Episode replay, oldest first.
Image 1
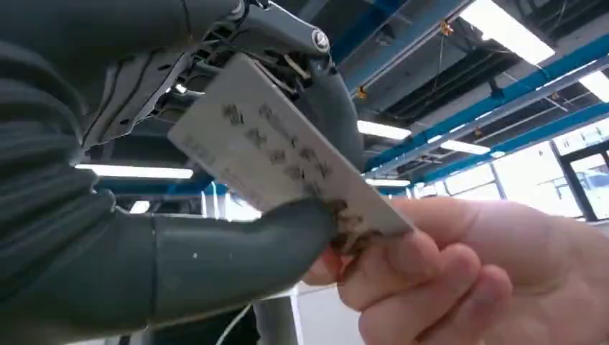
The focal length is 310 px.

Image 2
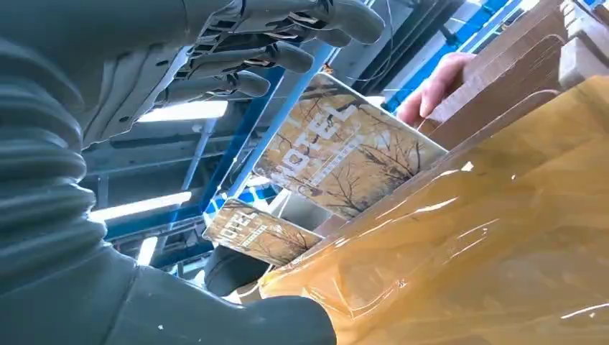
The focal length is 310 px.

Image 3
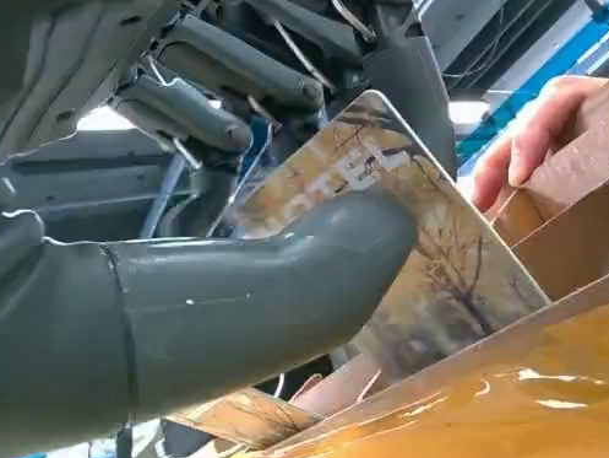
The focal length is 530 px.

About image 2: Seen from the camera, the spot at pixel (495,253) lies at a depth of 8.0 centimeters.
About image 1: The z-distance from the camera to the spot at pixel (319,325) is 39.4 centimeters.
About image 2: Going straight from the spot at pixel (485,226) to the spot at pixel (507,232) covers 0.5 centimeters.
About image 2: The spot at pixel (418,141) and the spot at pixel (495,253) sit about 3.7 centimeters from each other.
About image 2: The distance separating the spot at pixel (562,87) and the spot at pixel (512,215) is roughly 3.1 centimeters.
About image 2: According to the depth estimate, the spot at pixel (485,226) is 8.1 centimeters from the camera.
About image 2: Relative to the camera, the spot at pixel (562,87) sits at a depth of 6.5 centimeters.
